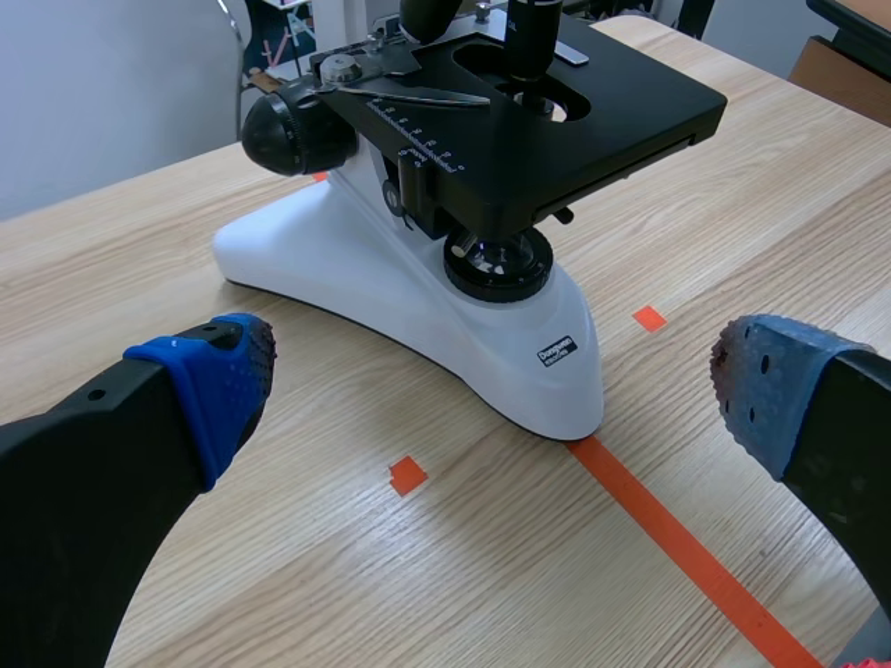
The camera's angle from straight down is 39°.
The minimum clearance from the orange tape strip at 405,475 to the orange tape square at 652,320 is 199 millimeters.
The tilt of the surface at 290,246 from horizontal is 27°.
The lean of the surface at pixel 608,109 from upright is 88°.
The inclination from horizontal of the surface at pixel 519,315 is 31°.
